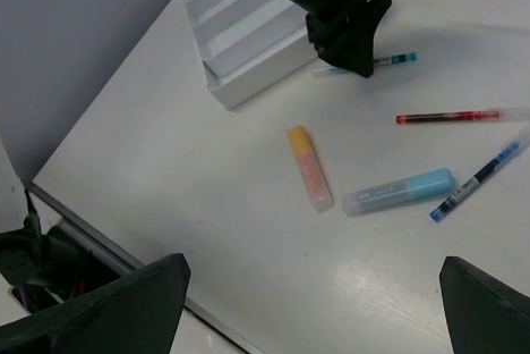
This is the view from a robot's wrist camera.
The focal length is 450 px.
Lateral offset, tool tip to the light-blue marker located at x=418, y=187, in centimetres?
right: 9.4 cm
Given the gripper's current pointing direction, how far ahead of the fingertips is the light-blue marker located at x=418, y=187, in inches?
8.8 in
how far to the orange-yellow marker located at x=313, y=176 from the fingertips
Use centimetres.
36.7 cm
